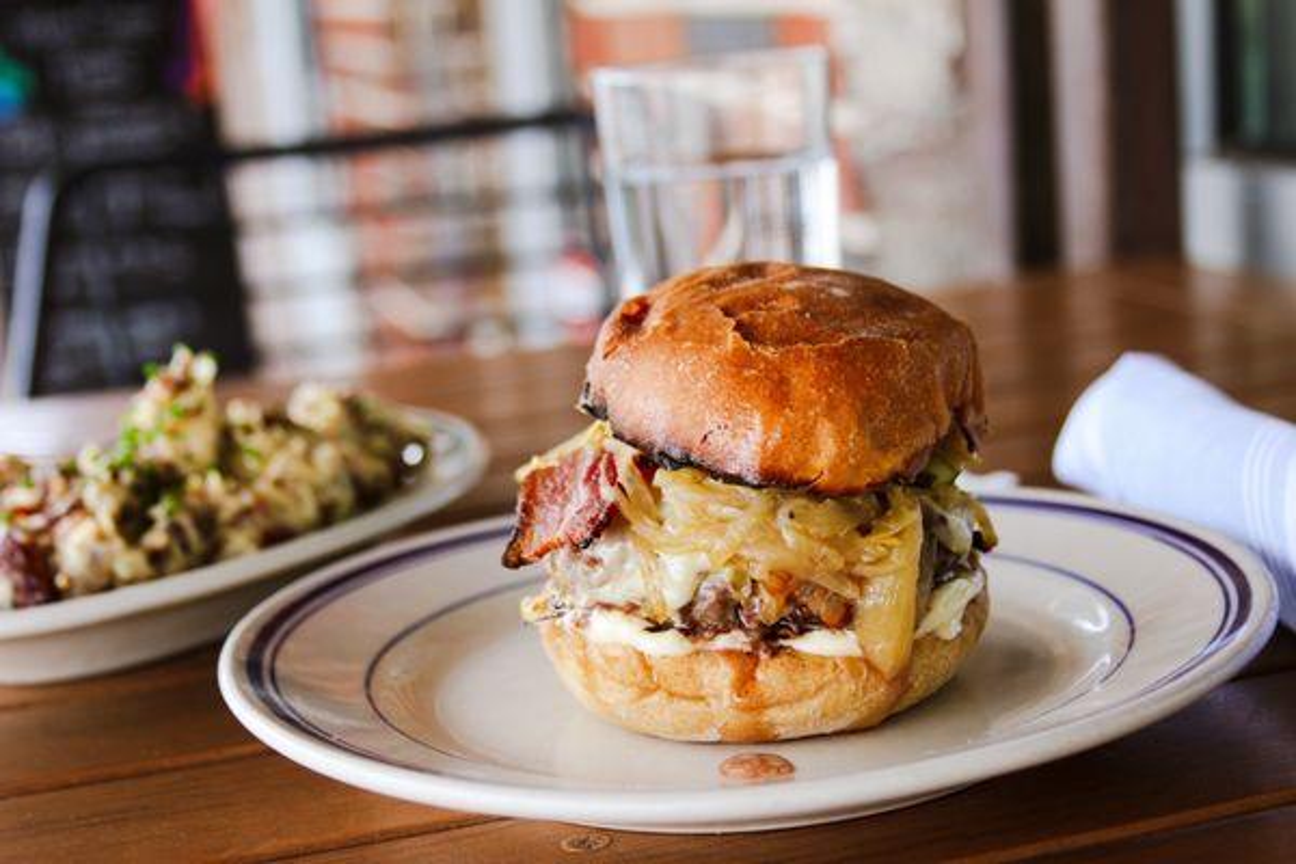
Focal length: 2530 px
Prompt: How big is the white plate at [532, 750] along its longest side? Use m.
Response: 0.261 m.

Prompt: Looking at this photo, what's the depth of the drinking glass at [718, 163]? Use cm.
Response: 98.1 cm.

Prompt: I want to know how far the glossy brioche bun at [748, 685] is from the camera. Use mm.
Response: 614 mm.

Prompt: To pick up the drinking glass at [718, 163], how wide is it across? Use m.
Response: 0.081 m.

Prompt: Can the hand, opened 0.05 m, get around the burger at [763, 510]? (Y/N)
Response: N.

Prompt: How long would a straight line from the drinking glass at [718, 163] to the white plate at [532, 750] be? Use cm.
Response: 40.0 cm.

